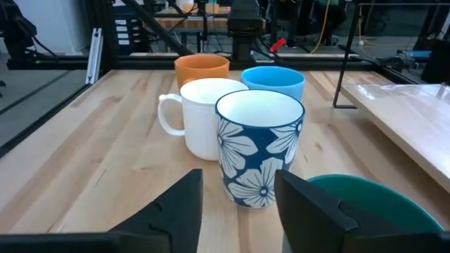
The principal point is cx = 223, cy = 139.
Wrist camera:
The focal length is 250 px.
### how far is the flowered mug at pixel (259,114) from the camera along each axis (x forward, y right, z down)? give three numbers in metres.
(0.268, 0.040, -0.025)

